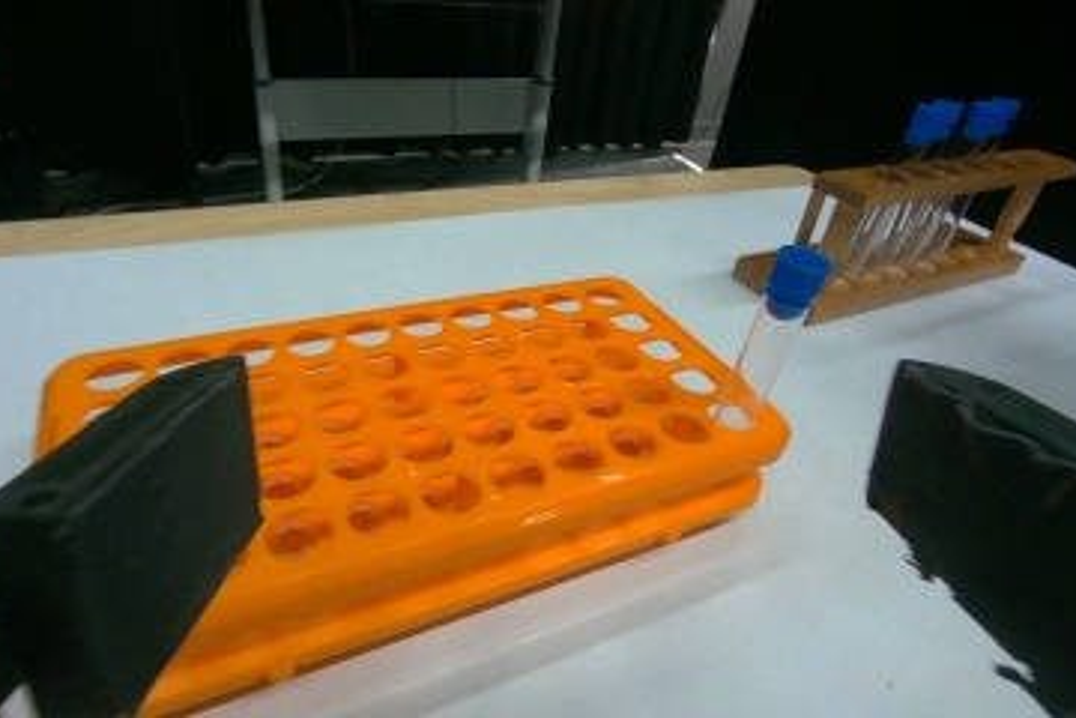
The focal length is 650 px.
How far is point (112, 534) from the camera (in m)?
0.062
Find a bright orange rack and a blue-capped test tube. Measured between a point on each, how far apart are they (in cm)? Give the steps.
Bright orange rack: pixel (494, 447), depth: about 21.5 cm
Blue-capped test tube: pixel (802, 264), depth: about 19.8 cm
Offset across the image: about 11.1 cm
Depth offset = 21.5 - 19.8 = 1.7 cm
Distance = sqrt(offset across the image^2 + depth offset^2) = sqrt(11.1^2 + 1.7^2) = 11.2 cm
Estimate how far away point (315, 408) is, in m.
0.221
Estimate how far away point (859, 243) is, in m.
0.399
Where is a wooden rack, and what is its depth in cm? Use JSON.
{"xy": [978, 258], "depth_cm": 47.9}
